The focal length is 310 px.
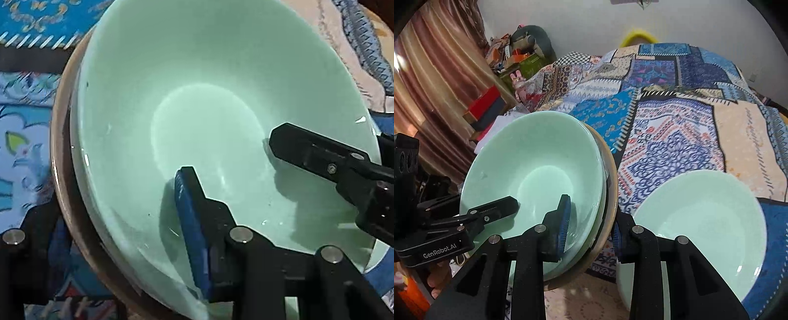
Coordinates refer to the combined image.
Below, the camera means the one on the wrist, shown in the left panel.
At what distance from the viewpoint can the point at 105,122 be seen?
10.4cm

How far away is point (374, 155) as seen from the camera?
14.7cm

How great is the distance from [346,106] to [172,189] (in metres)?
0.102

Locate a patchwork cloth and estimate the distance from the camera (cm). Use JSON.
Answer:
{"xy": [39, 7], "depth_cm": 22.3}

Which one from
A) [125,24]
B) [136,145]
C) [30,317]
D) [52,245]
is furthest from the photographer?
[30,317]

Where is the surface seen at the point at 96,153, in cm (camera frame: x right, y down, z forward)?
(-3.0, -0.2, 9.0)

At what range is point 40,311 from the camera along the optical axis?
5.95 inches

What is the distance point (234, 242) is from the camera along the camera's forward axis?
82 millimetres

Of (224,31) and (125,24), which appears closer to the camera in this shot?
(125,24)

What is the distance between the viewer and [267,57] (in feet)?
0.510

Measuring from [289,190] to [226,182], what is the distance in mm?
36

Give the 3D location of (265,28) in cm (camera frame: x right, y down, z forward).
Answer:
(3.8, -6.5, 14.5)

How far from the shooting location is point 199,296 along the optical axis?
8.6 centimetres

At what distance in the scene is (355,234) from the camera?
0.133 meters

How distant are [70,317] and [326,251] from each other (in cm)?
15.0

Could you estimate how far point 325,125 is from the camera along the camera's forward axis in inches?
6.30

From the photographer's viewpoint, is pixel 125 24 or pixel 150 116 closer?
pixel 125 24

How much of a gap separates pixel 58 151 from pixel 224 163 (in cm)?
8.3
